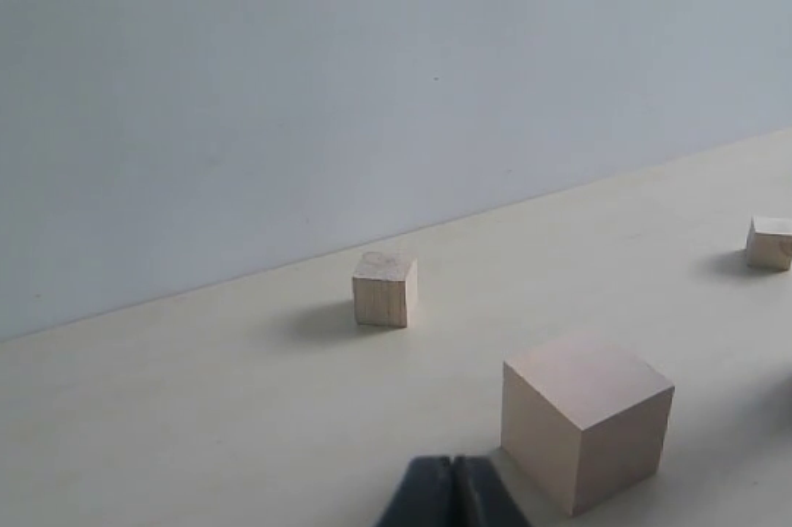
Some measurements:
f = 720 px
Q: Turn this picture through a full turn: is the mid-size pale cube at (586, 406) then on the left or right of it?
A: Right.
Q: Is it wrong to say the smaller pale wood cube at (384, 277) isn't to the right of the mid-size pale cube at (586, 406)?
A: No.
